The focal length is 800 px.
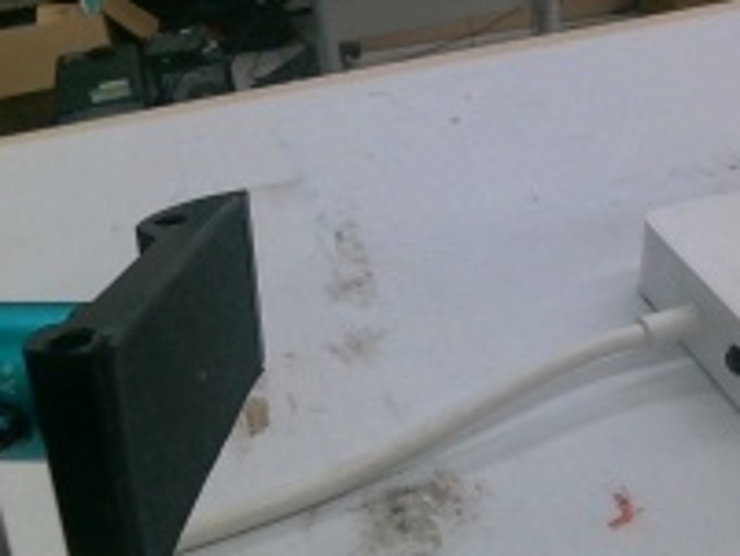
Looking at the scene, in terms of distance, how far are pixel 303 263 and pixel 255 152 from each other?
4.78 inches

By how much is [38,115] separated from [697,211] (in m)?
2.32

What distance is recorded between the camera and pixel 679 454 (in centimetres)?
21.5

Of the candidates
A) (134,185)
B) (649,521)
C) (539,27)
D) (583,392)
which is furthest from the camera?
(539,27)

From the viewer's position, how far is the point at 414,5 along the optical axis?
196.2 cm

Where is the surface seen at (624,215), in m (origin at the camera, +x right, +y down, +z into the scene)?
(0.107, -0.026, 0.324)

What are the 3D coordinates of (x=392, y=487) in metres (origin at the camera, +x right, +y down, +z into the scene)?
(0.007, 0.057, 0.222)

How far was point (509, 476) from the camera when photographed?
21.9 cm

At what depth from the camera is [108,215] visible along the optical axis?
38.7 cm

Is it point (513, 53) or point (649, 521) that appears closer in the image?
point (649, 521)

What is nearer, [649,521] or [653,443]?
[649,521]

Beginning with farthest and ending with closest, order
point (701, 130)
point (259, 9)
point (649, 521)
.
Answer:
point (259, 9) > point (701, 130) > point (649, 521)

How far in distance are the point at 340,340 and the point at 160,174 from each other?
0.596ft

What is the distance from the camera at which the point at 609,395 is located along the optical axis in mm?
238

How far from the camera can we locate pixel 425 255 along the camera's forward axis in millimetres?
319

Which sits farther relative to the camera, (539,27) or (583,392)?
(539,27)

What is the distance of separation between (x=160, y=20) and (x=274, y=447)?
2.72 m

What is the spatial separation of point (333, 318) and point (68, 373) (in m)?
0.23

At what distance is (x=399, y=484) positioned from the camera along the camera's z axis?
0.22 m

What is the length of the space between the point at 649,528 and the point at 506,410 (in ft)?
0.18

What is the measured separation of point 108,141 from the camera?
0.46 m

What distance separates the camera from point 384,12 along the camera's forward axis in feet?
6.39

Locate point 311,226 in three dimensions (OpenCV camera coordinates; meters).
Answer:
(-0.024, -0.023, 0.353)
